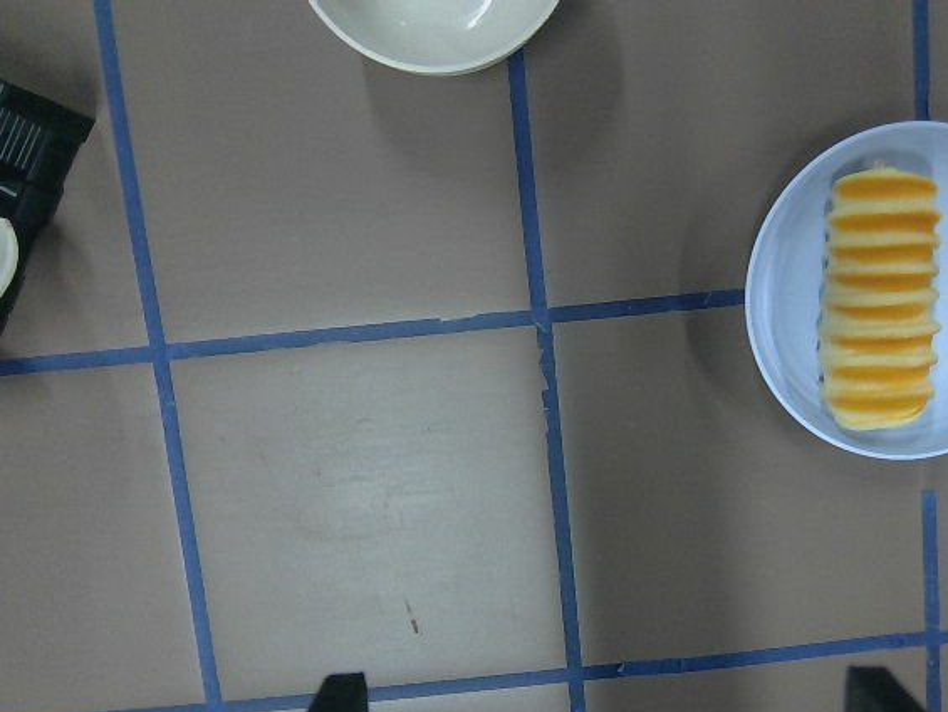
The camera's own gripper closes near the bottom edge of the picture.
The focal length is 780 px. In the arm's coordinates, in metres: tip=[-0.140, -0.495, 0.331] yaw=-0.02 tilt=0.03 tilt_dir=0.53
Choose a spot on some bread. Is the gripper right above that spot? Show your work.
Bread: at (878, 326)
Going straight down, the gripper lands at: (551, 444)
Error right in the picture ≈ 0.190 m
Error up in the picture ≈ 0.070 m
Picture right, in the arm's axes = (cos(yaw), sin(yaw)) = (cos(-0.02), sin(-0.02)) = (1.000, -0.020)
Picture up, in the arm's axes = (-sin(yaw), cos(yaw)) = (0.020, 1.000)
Move = error right * picture right + error up * picture up = 0.190 * (1.000, -0.020) + 0.070 * (0.020, 1.000) = (0.191, 0.066) m
Goal = tip + move = (-0.140, -0.495) + (0.191, 0.066) = (0.051, -0.429) m
Distance to move = sqrt(0.191^2 + 0.066^2) = 0.202 m
Lined up (within 0.02 m)? 0.202 >= 0.02, so no
